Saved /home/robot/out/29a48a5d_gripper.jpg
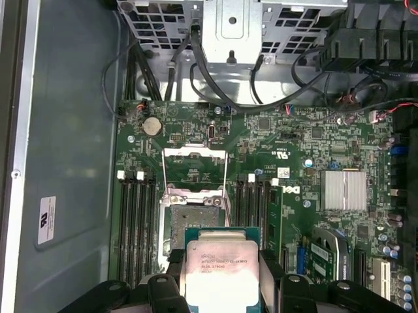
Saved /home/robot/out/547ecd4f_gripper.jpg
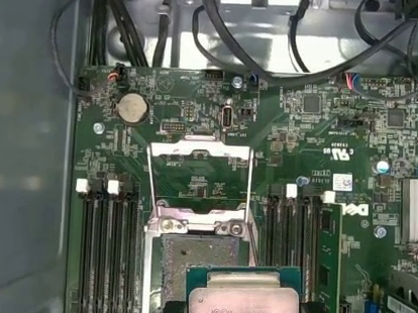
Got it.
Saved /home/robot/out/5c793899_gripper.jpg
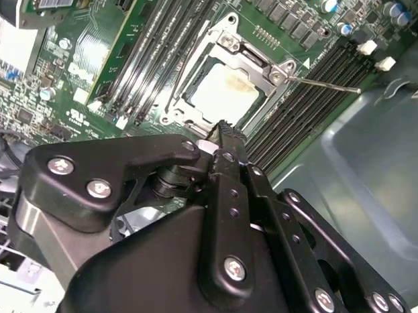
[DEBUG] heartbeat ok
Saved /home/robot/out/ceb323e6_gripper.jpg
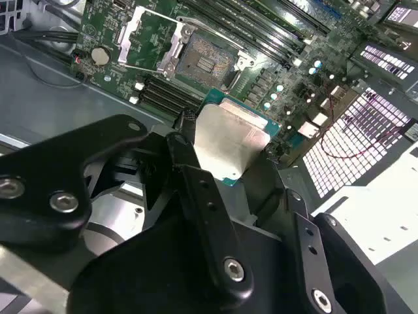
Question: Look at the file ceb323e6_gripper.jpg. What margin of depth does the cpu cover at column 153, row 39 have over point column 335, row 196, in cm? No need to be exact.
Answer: Approx. 5 centimeters

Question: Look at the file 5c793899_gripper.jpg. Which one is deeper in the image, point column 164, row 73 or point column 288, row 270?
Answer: Point column 164, row 73

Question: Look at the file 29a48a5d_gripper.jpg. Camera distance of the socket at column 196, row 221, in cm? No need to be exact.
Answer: Approx. 28 centimeters

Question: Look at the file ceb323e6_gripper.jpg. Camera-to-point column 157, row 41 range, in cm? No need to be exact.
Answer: Approx. 29 centimeters

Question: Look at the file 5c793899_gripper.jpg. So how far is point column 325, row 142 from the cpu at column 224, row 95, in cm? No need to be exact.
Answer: Approx. 10 centimeters

